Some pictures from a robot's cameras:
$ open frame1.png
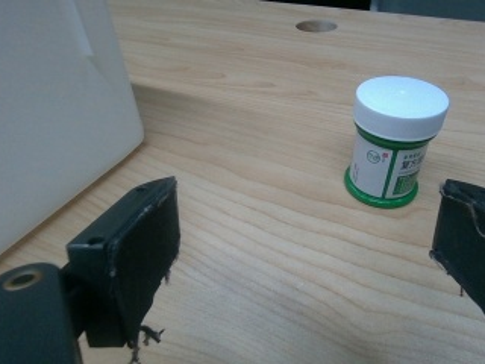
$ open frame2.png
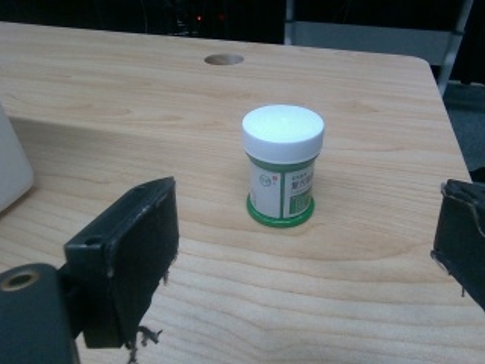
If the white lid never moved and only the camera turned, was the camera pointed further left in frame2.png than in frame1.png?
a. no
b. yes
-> a
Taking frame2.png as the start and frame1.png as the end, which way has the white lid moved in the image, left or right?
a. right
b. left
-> a
